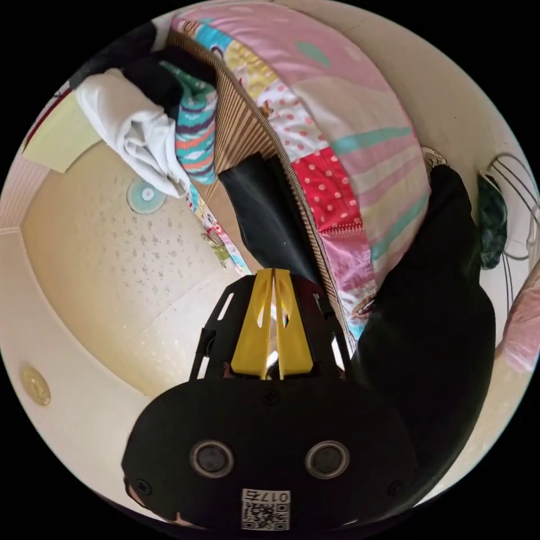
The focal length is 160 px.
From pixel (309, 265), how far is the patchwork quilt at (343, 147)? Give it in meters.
0.20
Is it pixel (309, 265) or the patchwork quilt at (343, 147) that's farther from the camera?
pixel (309, 265)
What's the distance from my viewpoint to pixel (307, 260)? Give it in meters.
0.28
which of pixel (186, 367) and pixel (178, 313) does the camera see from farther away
pixel (186, 367)
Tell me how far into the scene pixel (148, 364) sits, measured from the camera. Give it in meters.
1.45
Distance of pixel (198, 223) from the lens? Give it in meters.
1.32
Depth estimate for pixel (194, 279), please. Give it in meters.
1.46
